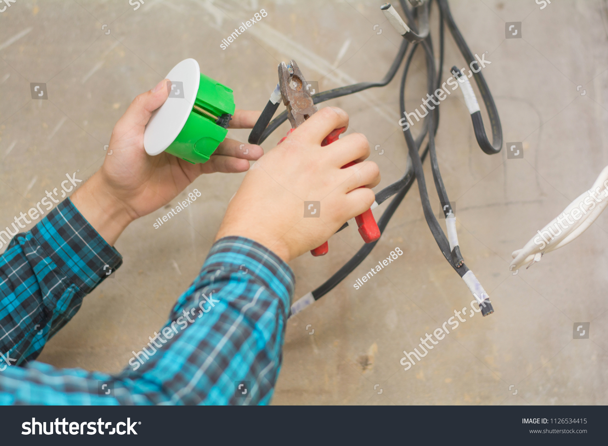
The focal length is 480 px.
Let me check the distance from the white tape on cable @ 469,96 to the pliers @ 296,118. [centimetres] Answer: 18.2 centimetres
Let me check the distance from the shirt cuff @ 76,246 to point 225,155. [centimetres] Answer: 16.0 centimetres
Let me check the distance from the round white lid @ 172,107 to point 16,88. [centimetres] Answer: 29.3 centimetres
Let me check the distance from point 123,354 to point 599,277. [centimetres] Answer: 51.9 centimetres
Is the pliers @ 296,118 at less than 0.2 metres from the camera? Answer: No
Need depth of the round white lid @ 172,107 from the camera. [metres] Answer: 0.390 metres
